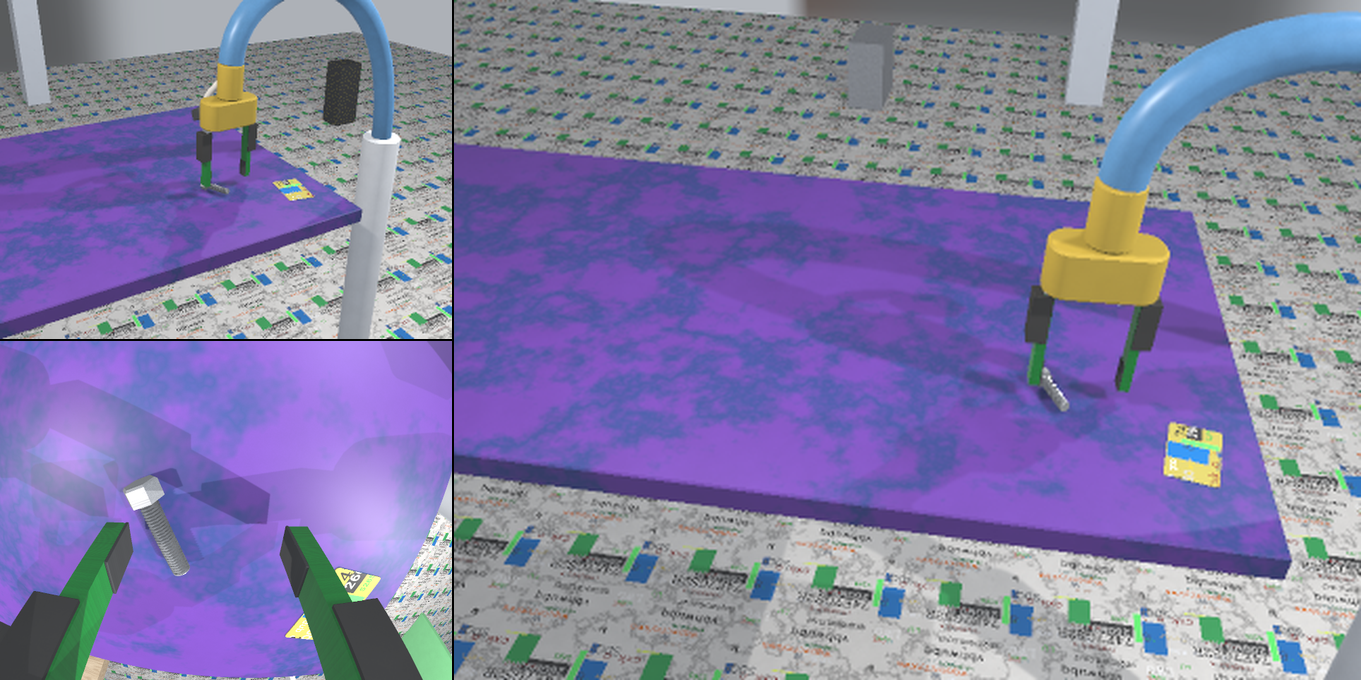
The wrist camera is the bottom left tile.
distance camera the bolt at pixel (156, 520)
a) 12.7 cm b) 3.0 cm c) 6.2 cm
a)
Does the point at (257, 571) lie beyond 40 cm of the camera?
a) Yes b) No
b)
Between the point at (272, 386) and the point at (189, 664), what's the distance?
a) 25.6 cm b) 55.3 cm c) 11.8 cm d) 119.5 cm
a)
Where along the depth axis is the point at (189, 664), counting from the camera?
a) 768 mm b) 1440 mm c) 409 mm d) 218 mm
d)
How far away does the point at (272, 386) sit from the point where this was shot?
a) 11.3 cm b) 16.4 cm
a)
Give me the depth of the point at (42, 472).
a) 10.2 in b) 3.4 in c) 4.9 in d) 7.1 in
c)
